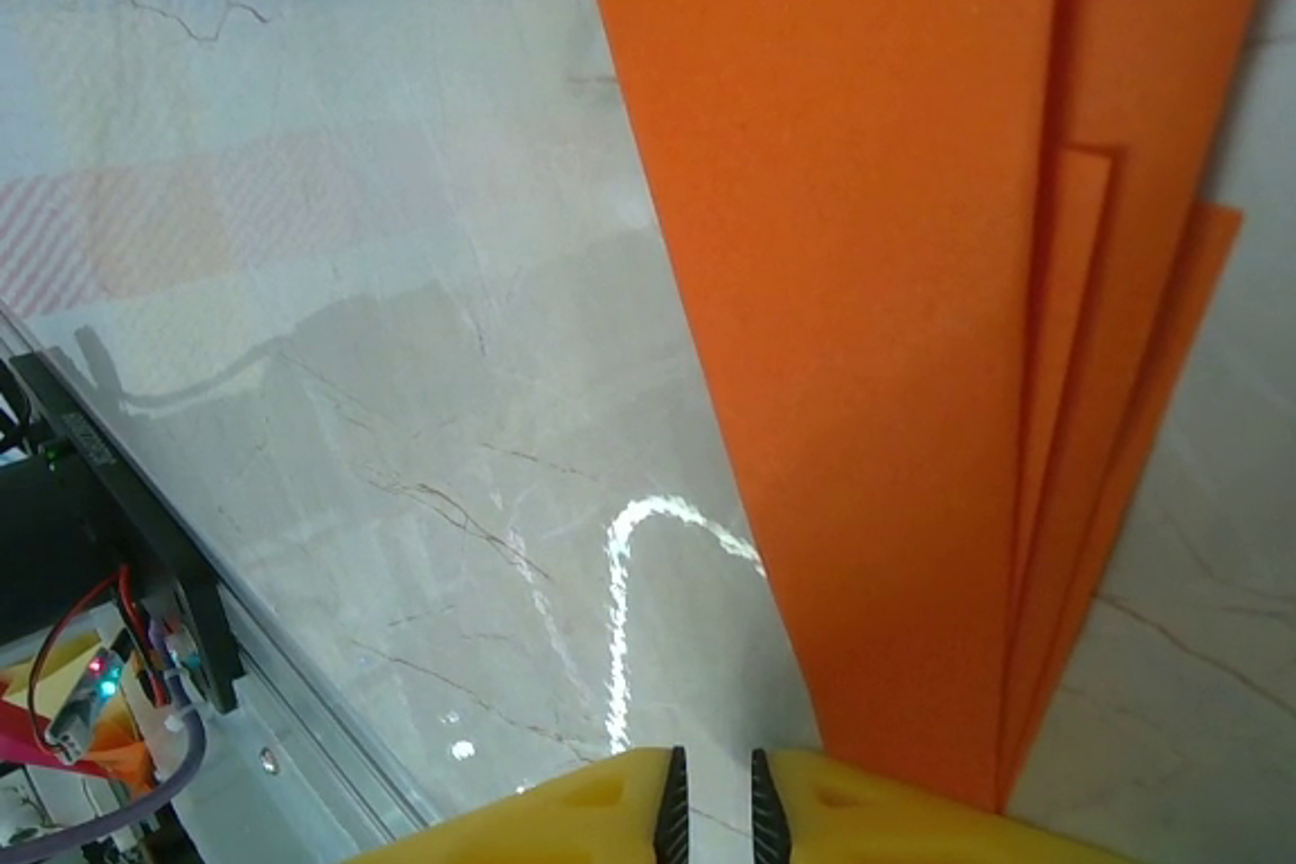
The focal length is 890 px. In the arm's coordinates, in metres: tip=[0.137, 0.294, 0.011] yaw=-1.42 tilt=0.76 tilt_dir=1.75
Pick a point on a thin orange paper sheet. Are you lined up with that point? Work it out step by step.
Thin orange paper sheet: pixel (1211, 230)
Spot straight below the gripper: (759, 760)
Error right in the image ≈ 0.033 m
Error up in the image ≈ 0.063 m
Image right, in the arm's axes = (cos(yaw), sin(yaw)) = (cos(-1.42), sin(-1.42)) = (0.150, -0.989)
Image up, in the arm's axes = (-sin(yaw), cos(yaw)) = (0.989, 0.150)
Move = error right × image right + error up × image up = 0.033 × (0.150, -0.989) + 0.063 × (0.989, 0.150) = (0.067, -0.023) m
Goal = tip + move = (0.137, 0.294) + (0.067, -0.023) = (0.204, 0.271) m
Length of the move = √(0.067² + (-0.023)²) = 0.071 m
Lined up (within 0.02 m)? 0.071 ≥ 0.02, so no
